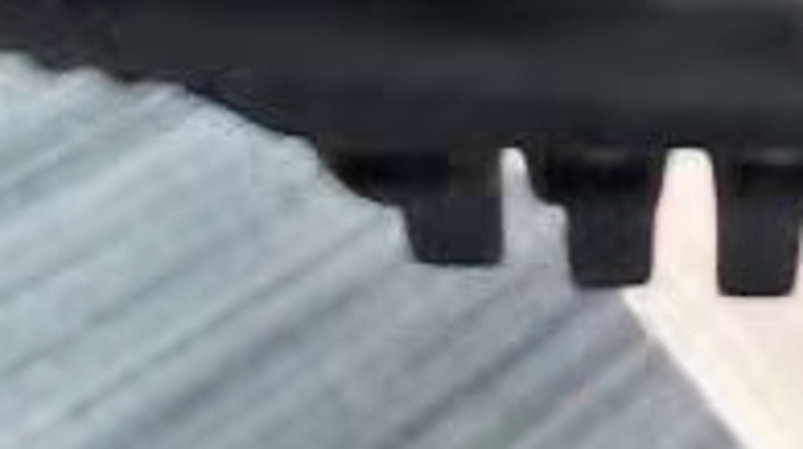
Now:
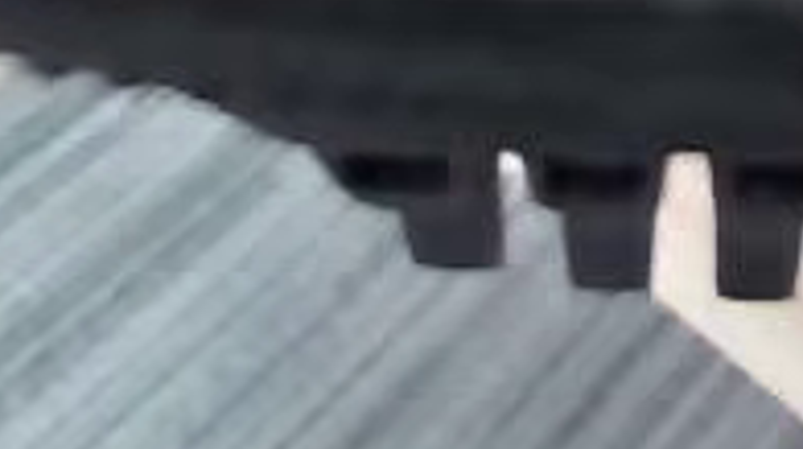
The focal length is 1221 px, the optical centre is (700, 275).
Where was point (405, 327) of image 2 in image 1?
[337, 249]
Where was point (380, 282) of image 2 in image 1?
[324, 202]
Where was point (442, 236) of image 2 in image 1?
on the gripper
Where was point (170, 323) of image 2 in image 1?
[107, 200]
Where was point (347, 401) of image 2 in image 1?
[264, 310]
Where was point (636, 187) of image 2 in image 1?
on the gripper
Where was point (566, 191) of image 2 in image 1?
on the gripper
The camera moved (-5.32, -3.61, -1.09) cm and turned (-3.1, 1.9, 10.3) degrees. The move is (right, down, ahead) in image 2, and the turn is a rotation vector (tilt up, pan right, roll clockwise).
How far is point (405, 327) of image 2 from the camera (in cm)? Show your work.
Match in image 1: (337, 249)
Lens distortion: small
Corrected for the turn = (337, 249) rotated by (3.1, -1.9, -10.3) degrees = (287, 252)
Parallax in x = 287 − 405 = -118 px
Pixels from centre = 287 − 700 = -413 px
Depth = (focal length × move right − pixels from centre × move ahead) ÷ parallax = (1221 × (-5.32) − (-413) × (-1.09)) ÷ (-118) = (-6495.72 − 450.17) ÷ (-118) = -6945.89 ÷ (-118) = 58.9 cm
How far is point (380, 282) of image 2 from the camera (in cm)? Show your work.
Match in image 1: (324, 202)
Lens distortion: small
Corrected for the turn = (324, 202) rotated by (3.1, -1.9, -10.3) degrees = (265, 208)
Parallax in x = 265 − 380 = -115 px
Pixels from centre = 265 − 700 = -435 px
Depth = (focal length × move right − pixels from centre × move ahead) ÷ parallax = (1221 × (-5.32) − (-435) × (-1.09)) ÷ (-115) = (-6495.72 − 474.15) ÷ (-115) = -6969.87 ÷ (-115) = 60.6 cm
